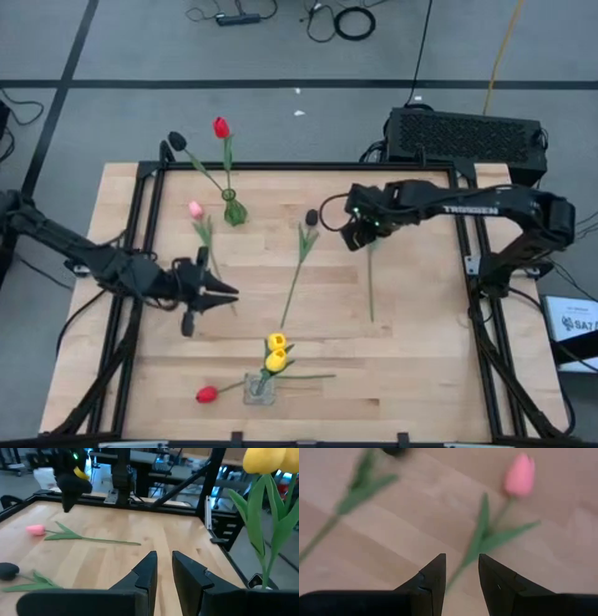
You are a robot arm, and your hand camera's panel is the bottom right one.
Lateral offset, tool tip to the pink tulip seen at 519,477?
Should be 6.9 centimetres to the right.

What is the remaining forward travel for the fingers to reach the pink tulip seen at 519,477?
8.5 centimetres or so.

